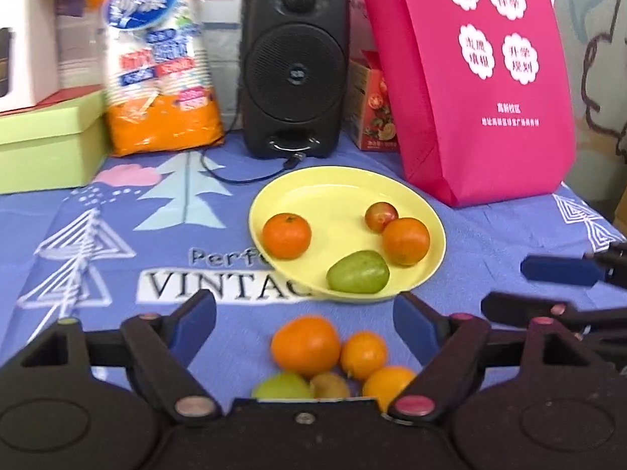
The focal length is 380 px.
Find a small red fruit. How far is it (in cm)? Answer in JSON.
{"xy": [380, 217], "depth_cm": 34.7}
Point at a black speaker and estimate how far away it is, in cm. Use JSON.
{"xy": [296, 64], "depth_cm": 40.8}
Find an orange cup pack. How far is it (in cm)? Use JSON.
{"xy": [162, 51], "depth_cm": 40.6}
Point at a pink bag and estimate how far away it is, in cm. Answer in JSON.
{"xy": [465, 66], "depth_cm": 39.7}
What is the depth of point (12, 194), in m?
0.35
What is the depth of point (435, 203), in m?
0.40
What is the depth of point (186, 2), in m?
0.41
